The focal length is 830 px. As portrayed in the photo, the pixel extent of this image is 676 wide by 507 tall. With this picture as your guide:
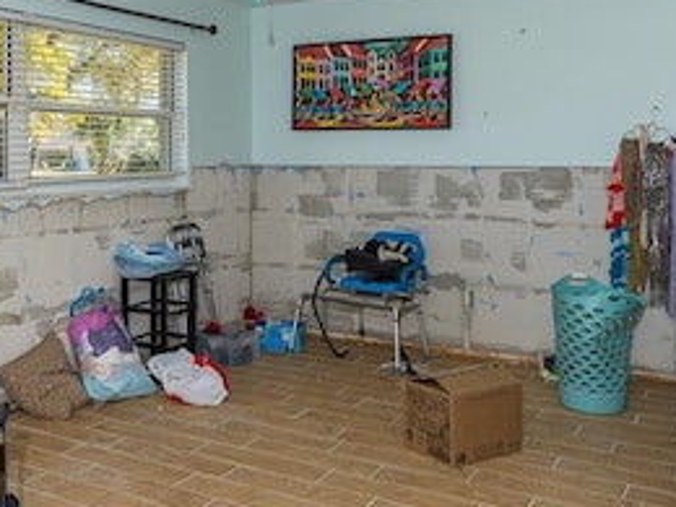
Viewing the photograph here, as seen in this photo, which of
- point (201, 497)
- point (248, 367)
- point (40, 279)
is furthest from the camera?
point (248, 367)

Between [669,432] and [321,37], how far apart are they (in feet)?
10.9

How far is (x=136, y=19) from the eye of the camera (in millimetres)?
5000

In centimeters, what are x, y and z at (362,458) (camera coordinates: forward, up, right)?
(384, -91, 8)

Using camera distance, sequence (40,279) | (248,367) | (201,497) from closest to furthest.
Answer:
(201,497) → (40,279) → (248,367)

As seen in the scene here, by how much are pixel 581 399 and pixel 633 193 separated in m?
1.29

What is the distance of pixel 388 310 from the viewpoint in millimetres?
5880

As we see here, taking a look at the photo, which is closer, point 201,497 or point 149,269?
point 201,497

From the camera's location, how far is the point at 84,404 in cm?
428

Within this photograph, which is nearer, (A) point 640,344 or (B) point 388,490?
(B) point 388,490

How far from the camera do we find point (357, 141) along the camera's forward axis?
6006mm

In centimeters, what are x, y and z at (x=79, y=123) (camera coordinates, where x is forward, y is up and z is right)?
(473, 78, -154)

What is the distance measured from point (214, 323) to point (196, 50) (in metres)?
1.89

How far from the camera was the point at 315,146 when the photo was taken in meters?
6.12

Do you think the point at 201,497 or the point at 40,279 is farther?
the point at 40,279

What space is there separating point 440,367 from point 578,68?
2.00 m

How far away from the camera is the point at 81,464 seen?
3.51 meters

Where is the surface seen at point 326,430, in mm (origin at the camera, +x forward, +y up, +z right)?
(4198, -868, -81)

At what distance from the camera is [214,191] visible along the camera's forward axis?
5.89 metres

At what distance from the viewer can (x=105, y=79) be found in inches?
194

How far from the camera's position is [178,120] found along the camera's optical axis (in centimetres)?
556

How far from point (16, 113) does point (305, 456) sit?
2292 mm

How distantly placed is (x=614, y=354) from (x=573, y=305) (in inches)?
13.5
